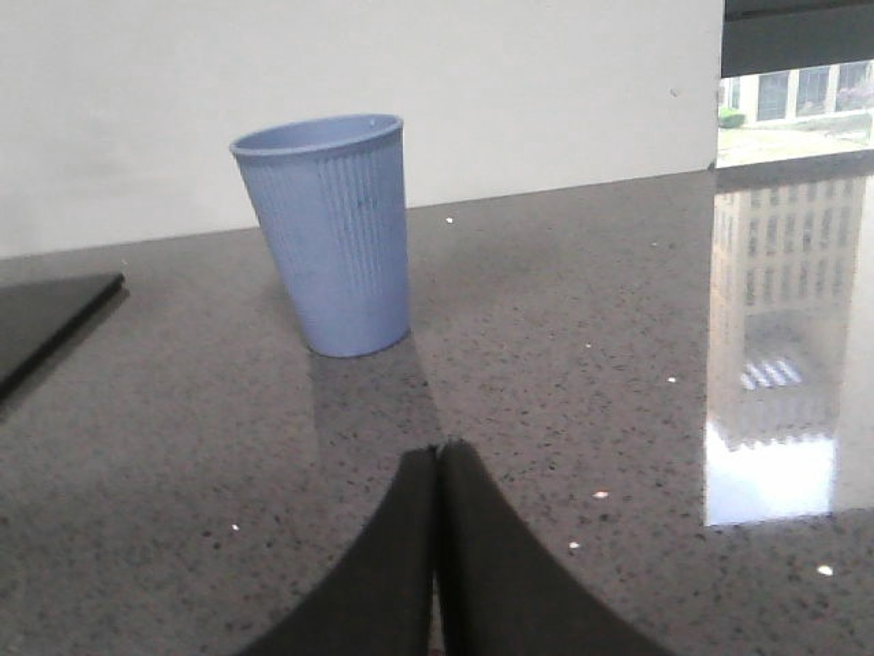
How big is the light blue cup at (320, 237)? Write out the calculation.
Real size ≈ 12.7 cm
Edge pixels: (316, 119), (325, 354)
Apparent size = sqrt((325 - 316)^2 + (354 - 119)^2) = 235 px
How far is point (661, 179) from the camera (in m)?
0.578
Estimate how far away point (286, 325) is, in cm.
39.3
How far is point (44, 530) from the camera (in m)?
0.249
